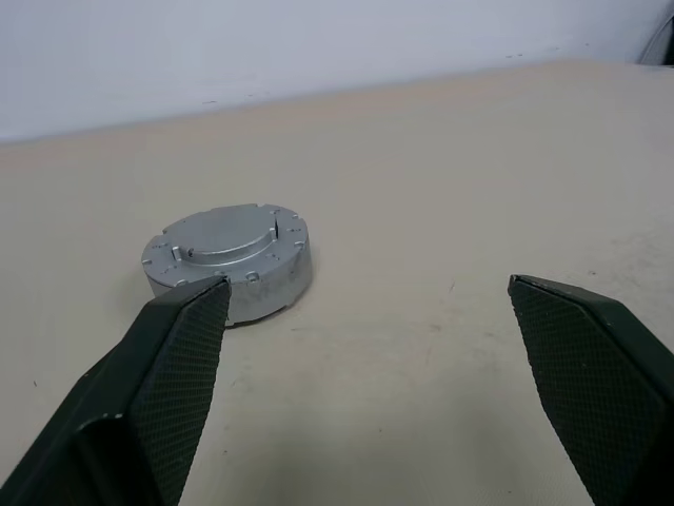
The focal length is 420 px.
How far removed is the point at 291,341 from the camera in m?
0.18

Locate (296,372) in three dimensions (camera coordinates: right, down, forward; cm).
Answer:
(-1.6, 4.7, 16.4)

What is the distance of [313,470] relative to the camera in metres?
0.12

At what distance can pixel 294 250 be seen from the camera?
7.45 inches

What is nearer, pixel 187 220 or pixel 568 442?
pixel 568 442

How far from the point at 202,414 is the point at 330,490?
0.06 meters

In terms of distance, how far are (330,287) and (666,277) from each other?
0.522 feet

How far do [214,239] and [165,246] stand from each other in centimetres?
2.6

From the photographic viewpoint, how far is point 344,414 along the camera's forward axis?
0.468 feet

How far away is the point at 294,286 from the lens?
192mm

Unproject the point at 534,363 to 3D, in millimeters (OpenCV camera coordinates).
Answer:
(44, 24, 92)

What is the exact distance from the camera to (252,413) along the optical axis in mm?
146

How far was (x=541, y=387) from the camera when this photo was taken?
0.09m

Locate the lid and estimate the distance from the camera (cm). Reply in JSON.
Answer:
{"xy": [220, 233], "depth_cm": 19.5}

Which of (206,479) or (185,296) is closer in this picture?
(185,296)

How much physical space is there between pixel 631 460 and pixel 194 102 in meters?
0.55

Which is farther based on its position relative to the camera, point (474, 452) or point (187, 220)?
point (187, 220)

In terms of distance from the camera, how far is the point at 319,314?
0.19 m
